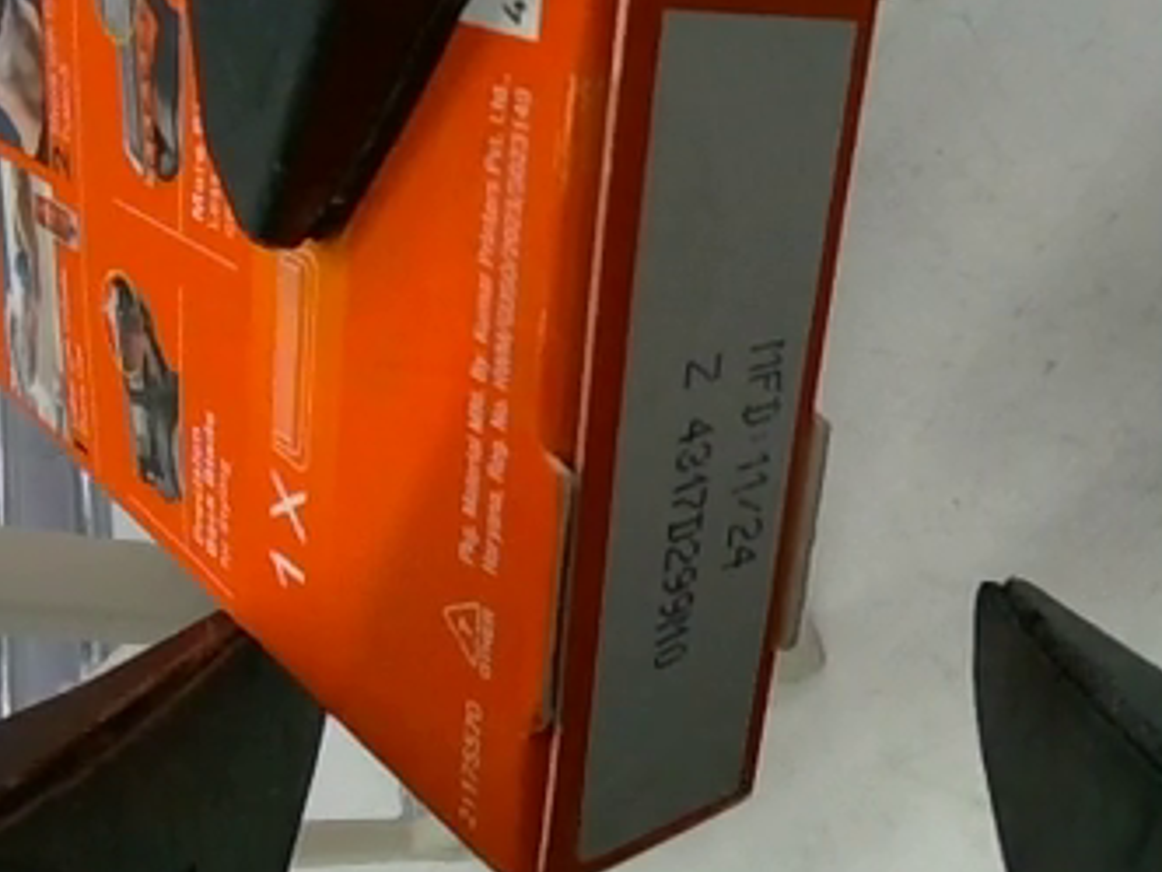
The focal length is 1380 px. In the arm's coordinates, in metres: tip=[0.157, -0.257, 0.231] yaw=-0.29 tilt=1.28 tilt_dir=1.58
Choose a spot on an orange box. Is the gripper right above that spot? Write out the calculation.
Orange box: at (474, 446)
Going straight down, the gripper lands at: (657, 601)
Offset right in the picture ≈ 0.034 m, after correcting for the viewing angle (in raw pixels, the point is left of the landing spot)
Offset up in the picture ≈ 0.002 m
Picture right, in the arm's axes = (cos(yaw), sin(yaw)) = (cos(-0.29), sin(-0.29)) = (0.958, -0.286)
Picture up, in the arm's axes = (-sin(yaw), cos(yaw)) = (0.286, 0.958)
Move = offset right × picture right + offset up × picture up = 0.034 × (0.958, -0.286) + 0.002 × (0.286, 0.958) = (0.033, -0.008) m
New position = tip + move = (0.157, -0.257) + (0.033, -0.008) = (0.190, -0.265) m
Distance to move = √(0.033² + (-0.008)²) = 0.034 m
Lined up (within 0.02 m)? 0.034 ≥ 0.02, so no
